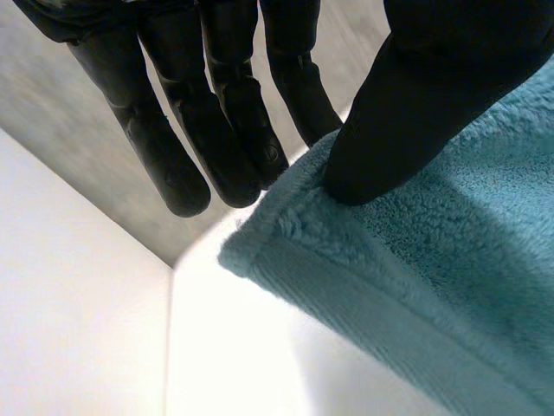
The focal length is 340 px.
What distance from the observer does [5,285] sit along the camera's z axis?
34.1 cm

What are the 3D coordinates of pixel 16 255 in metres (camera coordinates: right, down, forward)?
(-0.296, 0.050, 0.380)

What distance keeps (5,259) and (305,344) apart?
332mm

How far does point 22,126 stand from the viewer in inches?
21.93

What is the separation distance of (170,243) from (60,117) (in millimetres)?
296

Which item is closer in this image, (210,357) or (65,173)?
(210,357)

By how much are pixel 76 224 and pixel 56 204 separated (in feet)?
0.14

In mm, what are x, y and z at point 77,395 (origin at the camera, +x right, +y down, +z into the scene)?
(-191, 176, 321)

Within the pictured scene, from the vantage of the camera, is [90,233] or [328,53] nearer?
[90,233]

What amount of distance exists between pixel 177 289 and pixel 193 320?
0.13m

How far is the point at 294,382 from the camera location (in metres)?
0.30

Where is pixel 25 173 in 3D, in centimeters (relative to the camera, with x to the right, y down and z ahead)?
(-38.0, -5.6, 50.6)

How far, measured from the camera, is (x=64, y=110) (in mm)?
565

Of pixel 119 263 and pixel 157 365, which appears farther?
pixel 119 263

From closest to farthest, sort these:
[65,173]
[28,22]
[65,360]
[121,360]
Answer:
[65,360] → [121,360] → [28,22] → [65,173]

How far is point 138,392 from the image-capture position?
0.38 meters

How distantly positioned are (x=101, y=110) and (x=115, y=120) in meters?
0.03

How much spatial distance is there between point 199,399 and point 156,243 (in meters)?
0.38

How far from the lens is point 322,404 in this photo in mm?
274

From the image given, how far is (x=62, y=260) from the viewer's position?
1.444ft

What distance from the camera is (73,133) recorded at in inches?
22.86

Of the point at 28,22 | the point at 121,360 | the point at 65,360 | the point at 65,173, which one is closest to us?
the point at 65,360

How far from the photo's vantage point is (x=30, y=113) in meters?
0.56
